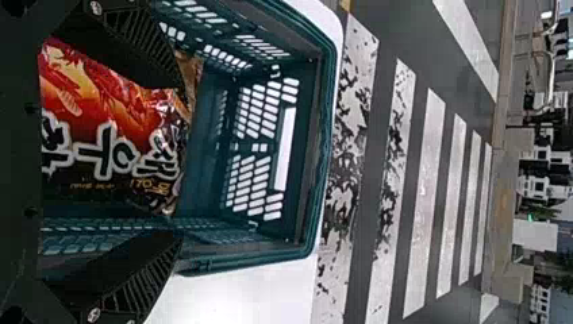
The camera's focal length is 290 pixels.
Now determine: the spot at pixel 346,29 or the spot at pixel 443,146, which is farther from the camera? -> The spot at pixel 443,146
depth of the spot at pixel 414,22 -> 258 cm
Calculate the distance from the spot at pixel 443,146 to the spot at pixel 376,273. -> 181 cm
Which one is more distant from the lens: the spot at pixel 376,273 or the spot at pixel 511,47? -> The spot at pixel 511,47
What's the camera's distance to the spot at pixel 483,45? -> 438 cm
What's the camera depth reading for the spot at pixel 369,61? -> 207 cm
Could you work out the distance between the spot at pixel 414,22 and the spot at pixel 483,45? -> 263 cm
